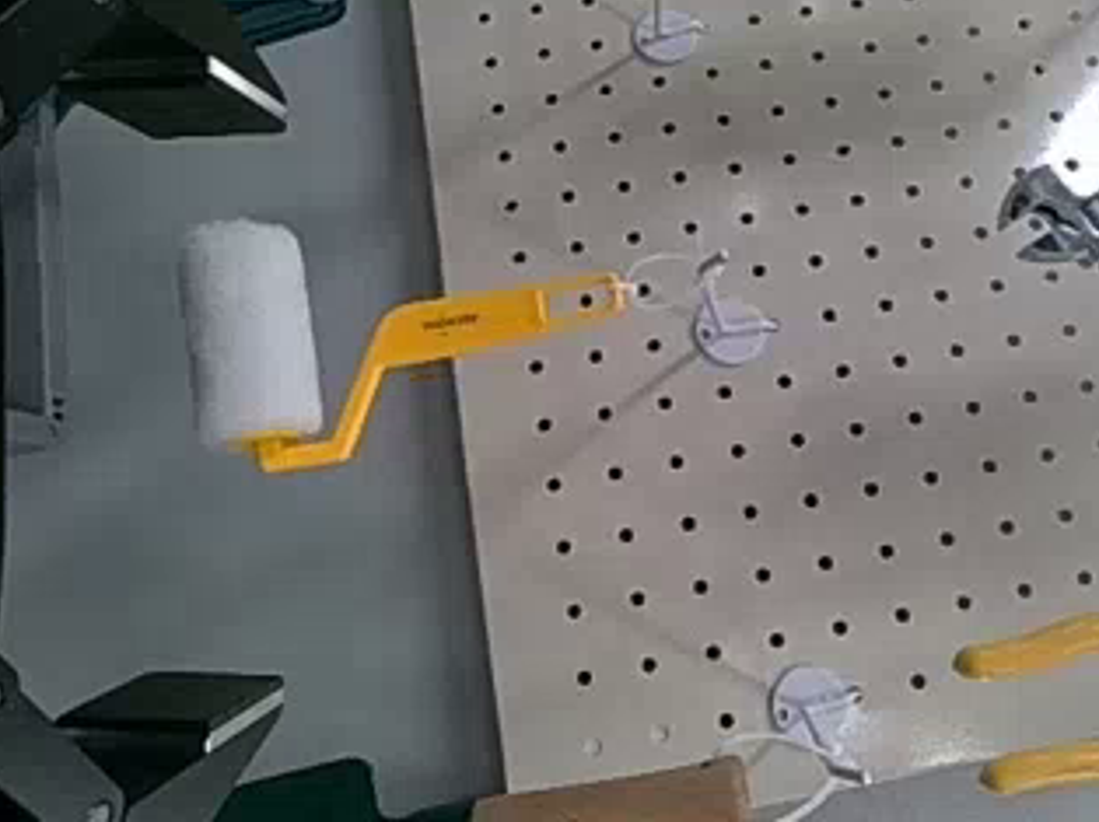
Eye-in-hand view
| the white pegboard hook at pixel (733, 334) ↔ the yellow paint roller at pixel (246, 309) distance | 20.9 centimeters |
